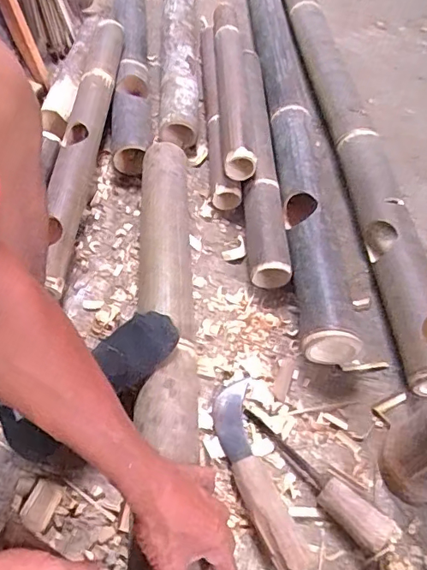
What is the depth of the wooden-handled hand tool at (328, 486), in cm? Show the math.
Edges: (245, 413), (398, 537)
Real size parallel to the image plane: about 23.4 cm
Apparent size = sqrt((398 - 245)^2 + (537 - 413)^2) = 197 px
Focal length: about 490 px
Distance from the camera = focal length * real size / apparent size = 490 * 23.4 / 197 = 58.2 cm
